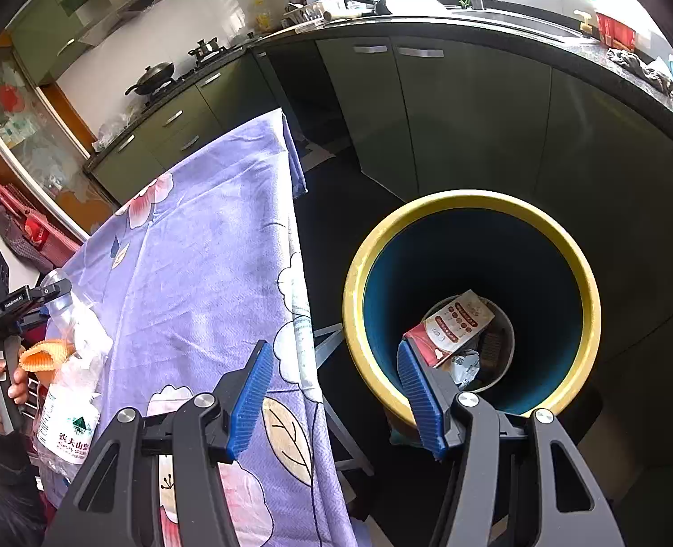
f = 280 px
Ranking the spot at (247, 135) and the spot at (301, 247) by depth, the farther comes out as the spot at (301, 247).
Given the spot at (363, 179) and the spot at (334, 513), the farther one from the lens is the spot at (363, 179).
From the spot at (301, 247) to the spot at (163, 478) it is 1.077 metres.
The distance from the spot at (101, 233) to the spot at (363, 179) is 1.132 metres.
Of the two, the spot at (101, 233) and the spot at (163, 478), the one nearest the camera is the spot at (163, 478).
The distance between the lens and the spot at (424, 160) is 0.752 metres.
As the crow flies, the spot at (334, 513) to the spot at (424, 160) is 0.840 metres.
